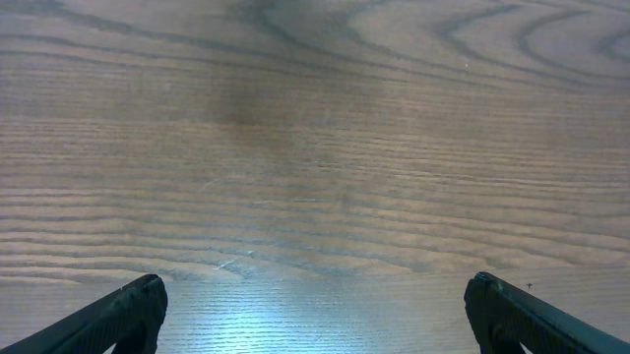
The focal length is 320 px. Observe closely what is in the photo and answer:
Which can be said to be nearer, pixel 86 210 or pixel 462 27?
pixel 86 210

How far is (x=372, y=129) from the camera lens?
0.319 m

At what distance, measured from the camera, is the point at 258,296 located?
11.41 inches

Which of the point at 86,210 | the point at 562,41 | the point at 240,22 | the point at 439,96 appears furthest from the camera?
the point at 562,41

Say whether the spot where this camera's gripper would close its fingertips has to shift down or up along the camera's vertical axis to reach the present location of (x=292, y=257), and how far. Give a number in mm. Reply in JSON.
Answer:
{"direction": "down", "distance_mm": 40}

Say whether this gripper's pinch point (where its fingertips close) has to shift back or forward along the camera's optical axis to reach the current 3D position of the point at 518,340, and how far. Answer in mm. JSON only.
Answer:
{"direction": "back", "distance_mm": 21}

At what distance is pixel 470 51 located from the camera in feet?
1.122

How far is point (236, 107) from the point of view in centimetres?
30.2

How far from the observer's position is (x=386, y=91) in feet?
1.064

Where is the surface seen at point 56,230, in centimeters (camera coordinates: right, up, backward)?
(-22.4, -4.6, -27.1)

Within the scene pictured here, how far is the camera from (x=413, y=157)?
0.322 meters

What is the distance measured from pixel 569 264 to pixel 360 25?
33.5 cm

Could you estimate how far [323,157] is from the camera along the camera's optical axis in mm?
310

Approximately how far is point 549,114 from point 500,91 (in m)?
0.063

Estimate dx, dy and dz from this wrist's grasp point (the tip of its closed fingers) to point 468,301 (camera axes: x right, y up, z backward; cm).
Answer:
(4.7, -0.4, -0.2)

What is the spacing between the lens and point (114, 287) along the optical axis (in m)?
0.274

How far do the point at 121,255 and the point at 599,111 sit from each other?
0.518 metres

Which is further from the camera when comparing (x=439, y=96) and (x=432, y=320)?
(x=439, y=96)

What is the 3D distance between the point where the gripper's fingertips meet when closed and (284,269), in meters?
0.209

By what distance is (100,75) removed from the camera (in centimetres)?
28.8

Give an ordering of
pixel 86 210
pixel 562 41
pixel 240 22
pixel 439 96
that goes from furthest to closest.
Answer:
pixel 562 41 → pixel 439 96 → pixel 240 22 → pixel 86 210

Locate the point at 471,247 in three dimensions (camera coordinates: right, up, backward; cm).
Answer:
(15.5, -7.1, -32.3)

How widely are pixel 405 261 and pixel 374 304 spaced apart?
5.1cm

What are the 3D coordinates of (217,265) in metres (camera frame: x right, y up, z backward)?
(-0.090, -0.080, -0.287)

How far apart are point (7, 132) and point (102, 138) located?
3.00 inches

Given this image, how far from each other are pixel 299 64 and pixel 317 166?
0.337 feet
